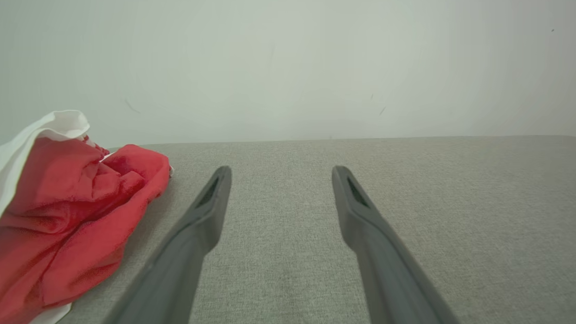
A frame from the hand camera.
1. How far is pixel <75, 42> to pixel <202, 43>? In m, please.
0.247 meters
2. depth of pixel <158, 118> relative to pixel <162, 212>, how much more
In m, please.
0.280 meters
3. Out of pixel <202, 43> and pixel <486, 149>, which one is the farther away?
pixel <202, 43>
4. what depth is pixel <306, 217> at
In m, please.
0.257 meters
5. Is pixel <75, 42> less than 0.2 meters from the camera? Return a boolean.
false
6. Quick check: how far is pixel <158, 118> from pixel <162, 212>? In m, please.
0.353 meters
